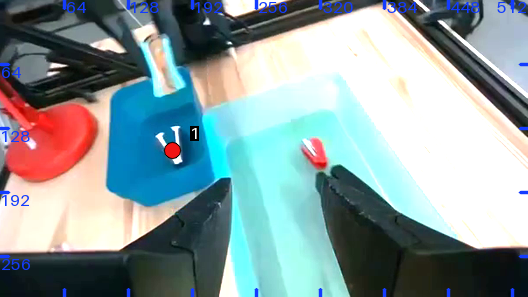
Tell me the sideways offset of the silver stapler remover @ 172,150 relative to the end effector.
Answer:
12.9cm left.
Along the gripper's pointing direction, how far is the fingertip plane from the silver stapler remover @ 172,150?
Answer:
28.4cm.
